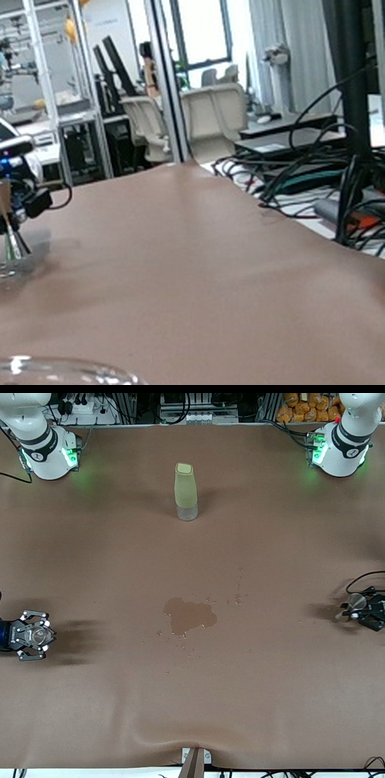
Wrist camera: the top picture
how far is the surface at (171,114) from the surface at (10,333) in real life
(Unit: centimetres) Answer: 103.6
how far away is the jigger at (7,221) from the camera in this shot
(Unit: centimetres) Answer: 94.8
What depth would a depth sensor at the camera report for the surface at (171,114), in centimetres? Answer: 165.8
